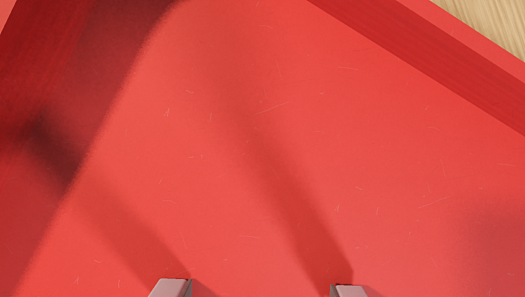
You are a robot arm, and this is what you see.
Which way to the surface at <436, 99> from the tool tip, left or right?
right
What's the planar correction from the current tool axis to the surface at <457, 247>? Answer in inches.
right 3.1, up 0.7
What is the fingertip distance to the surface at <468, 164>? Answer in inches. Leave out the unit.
3.8
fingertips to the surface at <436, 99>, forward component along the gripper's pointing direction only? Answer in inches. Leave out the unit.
0.2
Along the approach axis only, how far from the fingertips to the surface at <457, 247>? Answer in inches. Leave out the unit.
0.3
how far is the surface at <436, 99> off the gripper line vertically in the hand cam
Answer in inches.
up 3.0
